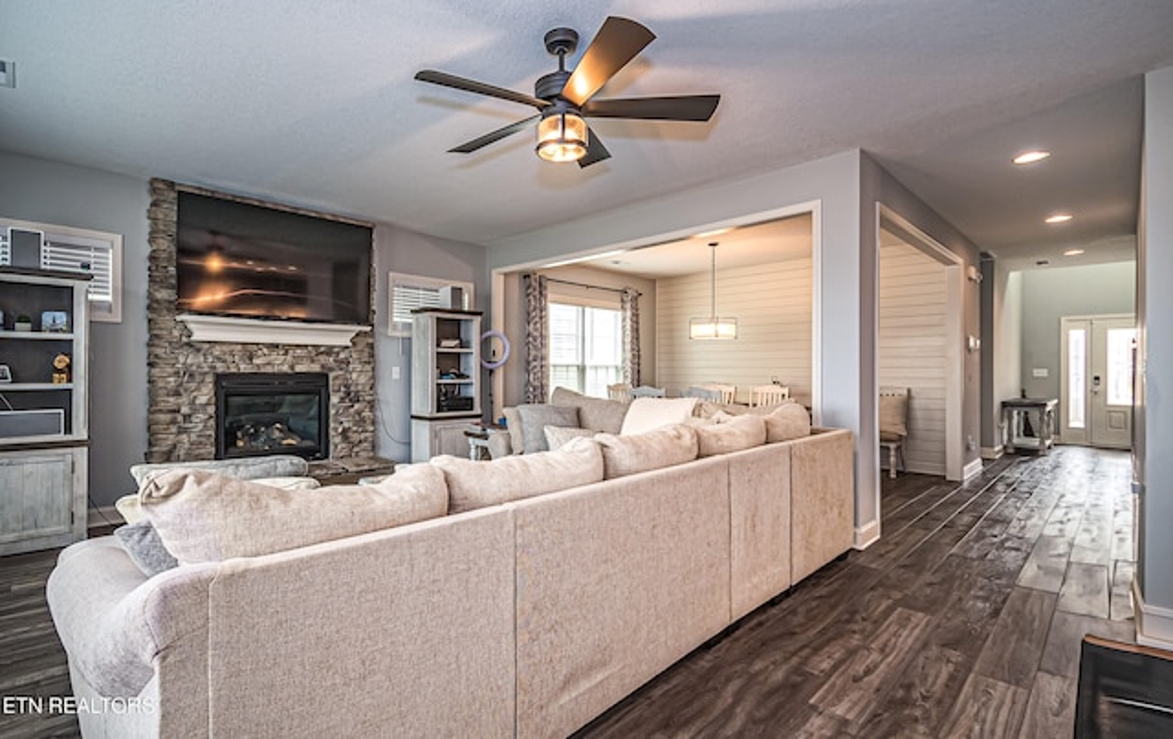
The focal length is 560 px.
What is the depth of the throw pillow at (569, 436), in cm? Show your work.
Edge pixels: (547, 446), (594, 433)
True span ≈ 31.2 cm
Span in the image = √((594 - 547)² + (446 - 433)²) = 49 px
Distance from the camera = focal length × true span / span in the image = 560 × 31.2 / 49 = 356.6 cm
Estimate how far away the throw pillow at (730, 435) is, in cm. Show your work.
Edge pixels: (697, 439), (766, 428)
True span ≈ 34.6 cm
Span in the image = √((766 - 697)² + (439 - 428)²) = 70 px
Distance from the camera = focal length × true span / span in the image = 560 × 34.6 / 70 = 276.8 cm
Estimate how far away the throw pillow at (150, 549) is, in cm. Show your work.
Edge pixels: (126, 523), (162, 573)
True span ≈ 14.9 cm
Span in the image = √((162 - 126)² + (573 - 523)²) = 62 px
Distance from the camera = focal length × true span / span in the image = 560 × 14.9 / 62 = 134.6 cm
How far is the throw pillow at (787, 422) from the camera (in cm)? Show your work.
Edge pixels: (763, 419), (811, 419)
True span ≈ 27.6 cm
Span in the image = 811 - 763 = 48 px
Distance from the camera = focal length × true span / span in the image = 560 × 27.6 / 48 = 322.0 cm
